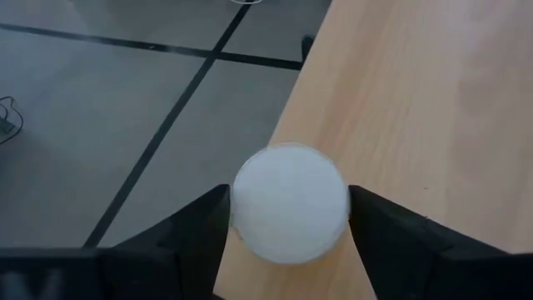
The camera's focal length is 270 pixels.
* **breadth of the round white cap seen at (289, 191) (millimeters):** 41
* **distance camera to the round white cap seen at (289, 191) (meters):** 0.10
